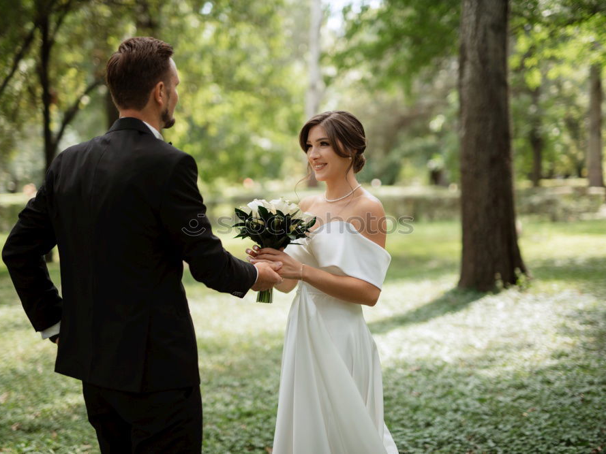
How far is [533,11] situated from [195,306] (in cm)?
900

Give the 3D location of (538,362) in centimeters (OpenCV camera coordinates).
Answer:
(271, 156, 608)

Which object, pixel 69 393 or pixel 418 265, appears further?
pixel 418 265

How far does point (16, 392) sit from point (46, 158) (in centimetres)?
926

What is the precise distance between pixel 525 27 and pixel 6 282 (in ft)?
44.9

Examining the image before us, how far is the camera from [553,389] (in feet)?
17.1

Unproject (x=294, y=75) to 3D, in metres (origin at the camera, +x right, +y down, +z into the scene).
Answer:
(-0.34, -5.73, 19.83)

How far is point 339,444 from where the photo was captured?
3018 millimetres

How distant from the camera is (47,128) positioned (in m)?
12.9

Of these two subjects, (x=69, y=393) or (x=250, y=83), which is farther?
(x=250, y=83)

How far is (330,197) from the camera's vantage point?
11.3 feet

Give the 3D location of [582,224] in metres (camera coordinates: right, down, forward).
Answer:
(10.11, -0.10, 19.12)

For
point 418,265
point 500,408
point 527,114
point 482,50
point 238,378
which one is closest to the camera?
point 500,408

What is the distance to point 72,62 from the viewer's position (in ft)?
49.6

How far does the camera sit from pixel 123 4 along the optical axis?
1223cm

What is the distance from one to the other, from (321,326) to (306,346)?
15 centimetres

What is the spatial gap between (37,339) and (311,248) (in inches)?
246

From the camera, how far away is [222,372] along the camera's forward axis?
6.44 meters

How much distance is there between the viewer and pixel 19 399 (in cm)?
544

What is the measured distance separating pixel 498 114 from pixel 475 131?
0.47 meters

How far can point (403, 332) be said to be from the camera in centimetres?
791

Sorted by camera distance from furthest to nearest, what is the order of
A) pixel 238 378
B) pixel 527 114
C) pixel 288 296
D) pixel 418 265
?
pixel 527 114 > pixel 418 265 > pixel 288 296 > pixel 238 378

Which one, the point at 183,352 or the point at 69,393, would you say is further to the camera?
the point at 69,393
